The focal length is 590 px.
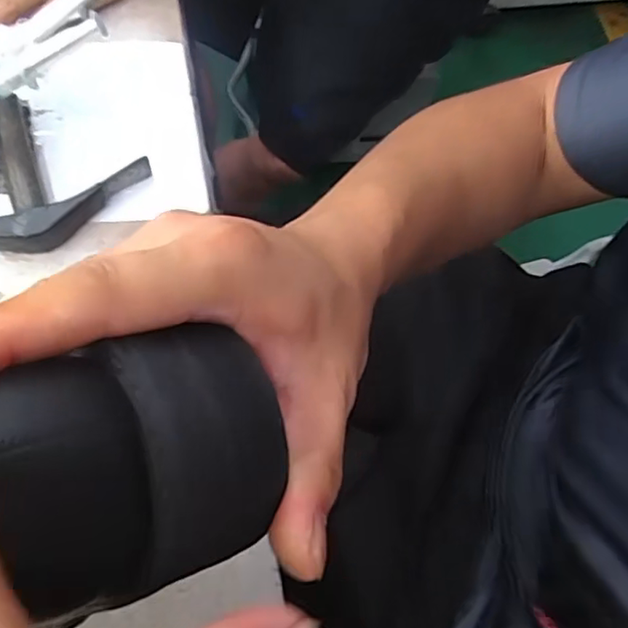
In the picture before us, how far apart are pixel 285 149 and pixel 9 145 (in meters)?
0.49

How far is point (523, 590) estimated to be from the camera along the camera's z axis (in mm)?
414

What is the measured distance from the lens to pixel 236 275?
172mm

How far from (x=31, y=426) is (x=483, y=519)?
39.0 cm

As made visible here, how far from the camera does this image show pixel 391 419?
55.5 cm

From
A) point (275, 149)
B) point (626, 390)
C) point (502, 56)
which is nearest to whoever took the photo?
point (626, 390)

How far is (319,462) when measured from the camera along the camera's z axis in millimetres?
171

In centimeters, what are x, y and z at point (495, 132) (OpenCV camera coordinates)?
(10.5, -10.6, 35.5)

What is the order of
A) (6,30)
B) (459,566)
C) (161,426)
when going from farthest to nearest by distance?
1. (459,566)
2. (6,30)
3. (161,426)

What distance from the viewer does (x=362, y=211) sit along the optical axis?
259mm

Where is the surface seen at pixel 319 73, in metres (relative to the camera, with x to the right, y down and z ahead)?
(0.006, -0.369, 0.913)

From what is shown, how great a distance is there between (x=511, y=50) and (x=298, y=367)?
1647mm

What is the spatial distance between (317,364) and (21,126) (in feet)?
1.18

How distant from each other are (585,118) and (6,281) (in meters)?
0.38

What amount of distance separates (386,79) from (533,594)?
0.73 meters

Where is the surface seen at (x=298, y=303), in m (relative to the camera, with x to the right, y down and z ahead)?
(-0.005, -0.003, 0.188)

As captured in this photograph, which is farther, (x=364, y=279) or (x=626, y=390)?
(x=626, y=390)

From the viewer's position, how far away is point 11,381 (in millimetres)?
138

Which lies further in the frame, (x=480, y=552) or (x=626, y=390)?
(x=480, y=552)

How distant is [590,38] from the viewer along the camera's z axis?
5.331ft

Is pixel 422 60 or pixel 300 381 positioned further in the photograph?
pixel 422 60

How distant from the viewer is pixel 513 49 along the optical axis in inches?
62.49

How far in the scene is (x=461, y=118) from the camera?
0.36 m
